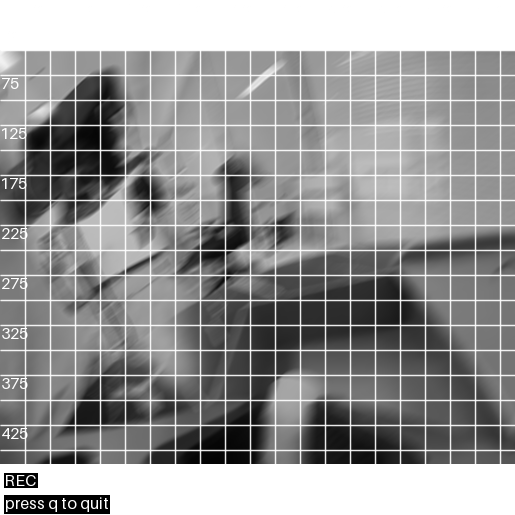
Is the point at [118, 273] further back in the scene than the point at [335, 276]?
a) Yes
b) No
a
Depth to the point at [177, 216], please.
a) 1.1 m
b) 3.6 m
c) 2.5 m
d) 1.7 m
b
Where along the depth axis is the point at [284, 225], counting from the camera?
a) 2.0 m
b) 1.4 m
b
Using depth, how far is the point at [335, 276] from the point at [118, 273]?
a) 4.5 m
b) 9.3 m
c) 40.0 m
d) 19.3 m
a
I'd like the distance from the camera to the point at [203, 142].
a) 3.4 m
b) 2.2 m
b
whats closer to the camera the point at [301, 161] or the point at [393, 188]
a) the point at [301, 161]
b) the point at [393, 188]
b
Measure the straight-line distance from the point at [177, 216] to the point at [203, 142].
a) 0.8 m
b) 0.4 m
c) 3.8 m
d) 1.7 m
d
